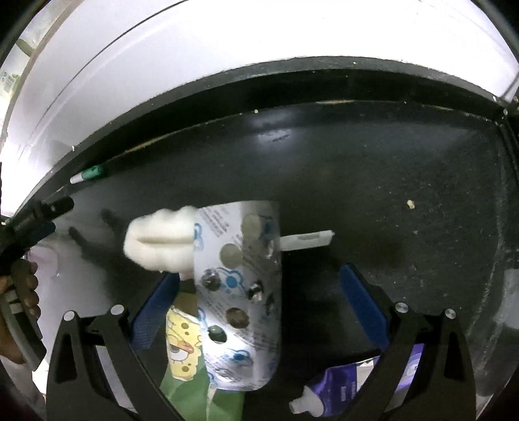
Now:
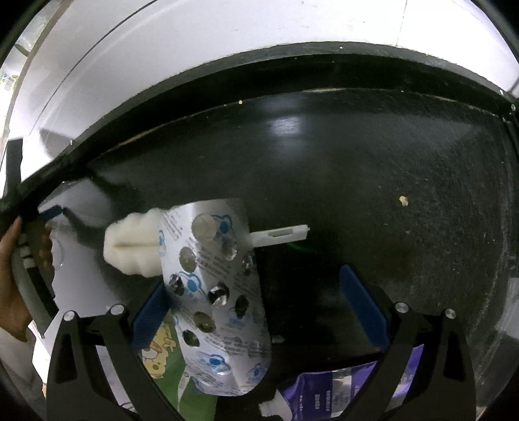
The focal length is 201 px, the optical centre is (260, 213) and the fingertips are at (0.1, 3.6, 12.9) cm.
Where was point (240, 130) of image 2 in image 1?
[260, 139]
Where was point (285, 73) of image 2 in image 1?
[304, 86]
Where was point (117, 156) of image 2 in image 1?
[125, 164]
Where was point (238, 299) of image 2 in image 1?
[268, 296]
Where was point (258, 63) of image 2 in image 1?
[279, 75]
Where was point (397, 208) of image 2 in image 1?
[406, 211]
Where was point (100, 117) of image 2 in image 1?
[107, 122]
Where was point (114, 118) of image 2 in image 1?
[124, 124]
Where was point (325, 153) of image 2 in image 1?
[341, 162]
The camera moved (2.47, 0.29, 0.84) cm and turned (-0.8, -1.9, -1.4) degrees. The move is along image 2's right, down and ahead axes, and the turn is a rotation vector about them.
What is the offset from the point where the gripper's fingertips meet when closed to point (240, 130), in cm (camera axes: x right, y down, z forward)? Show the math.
Match in image 1: (260, 139)
Lens distortion: small
With the camera's turn undone = (260, 139) rotated by (0.8, 1.9, 1.4) degrees = (269, 136)
Parallax in x = 269 − 240 = 29 px
Pixels from centre = 269 − 260 = 9 px
Depth = (focal length × move right − pixels from centre × move ahead) ÷ parallax = (201 × 2.47 − 9 × 0.84) ÷ 29 = (496.47 − 7.56) ÷ 29 = 488.91 ÷ 29 = 16.9 cm
Right of the camera ≈ -1.8 cm
Down from the camera ≈ -7.4 cm
From the fingertips = (right, down, depth) − fingertips = (-1.8, -7.4, 16.9) − (0.1, 3.6, 12.9) = (-1.9, -11.0, 4.0) cm
Between the fingers? no
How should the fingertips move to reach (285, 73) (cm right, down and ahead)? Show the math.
Match in image 1: (304, 86)
Lens distortion: too large to triangulate
Depth ≈ 13.9 cm
Right of the camera ≈ 2.1 cm
Down from the camera ≈ -11.8 cm
From the fingertips = (right, down, depth) − fingertips = (2.1, -11.8, 13.9) − (0.1, 3.6, 12.9) = (2.0, -15.4, 1.0) cm
Between the fingers? no
